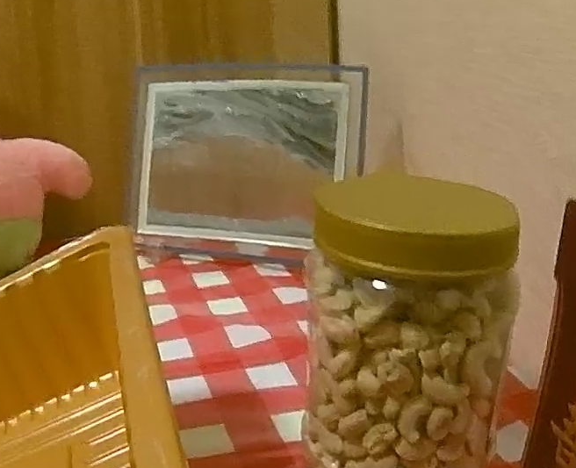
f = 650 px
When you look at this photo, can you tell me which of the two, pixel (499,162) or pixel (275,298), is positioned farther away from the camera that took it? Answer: pixel (275,298)
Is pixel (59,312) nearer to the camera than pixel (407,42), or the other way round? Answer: Pixel (59,312) is closer to the camera.
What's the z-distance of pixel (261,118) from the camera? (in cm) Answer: It's roughly 55 cm from the lens.
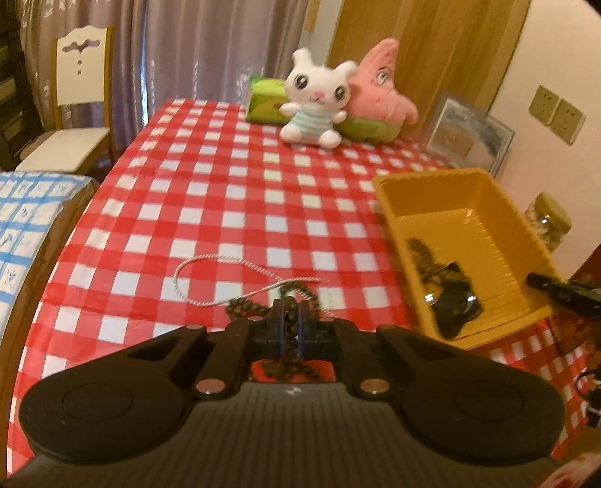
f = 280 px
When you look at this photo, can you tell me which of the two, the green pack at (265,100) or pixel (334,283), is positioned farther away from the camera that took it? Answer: the green pack at (265,100)
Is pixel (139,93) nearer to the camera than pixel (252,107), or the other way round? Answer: Pixel (252,107) is closer to the camera.
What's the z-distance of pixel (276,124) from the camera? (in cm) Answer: It's roughly 54 cm from the lens.
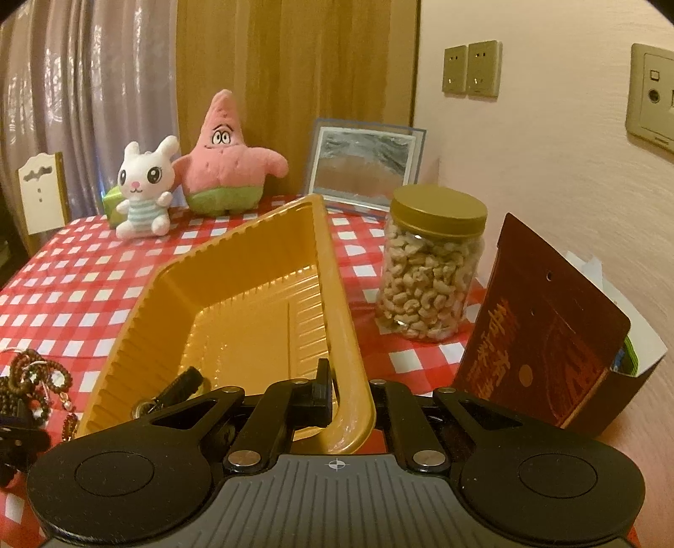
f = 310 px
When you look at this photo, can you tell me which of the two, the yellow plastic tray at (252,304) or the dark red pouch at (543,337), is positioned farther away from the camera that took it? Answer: the yellow plastic tray
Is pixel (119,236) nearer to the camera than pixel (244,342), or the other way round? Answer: Pixel (244,342) is closer to the camera.
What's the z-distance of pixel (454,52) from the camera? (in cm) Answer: It's roughly 37 cm from the lens.
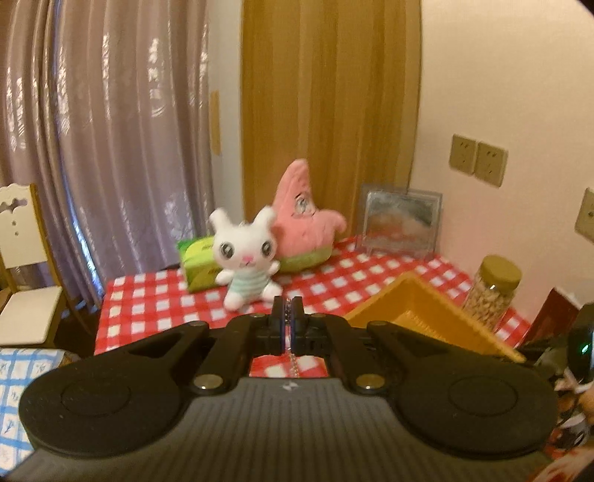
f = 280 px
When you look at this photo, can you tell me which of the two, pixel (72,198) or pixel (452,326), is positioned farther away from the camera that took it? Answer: pixel (72,198)
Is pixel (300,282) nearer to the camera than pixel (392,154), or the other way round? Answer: Pixel (300,282) is closer to the camera.
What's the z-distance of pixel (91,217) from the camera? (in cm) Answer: It's roughly 118 cm from the lens.
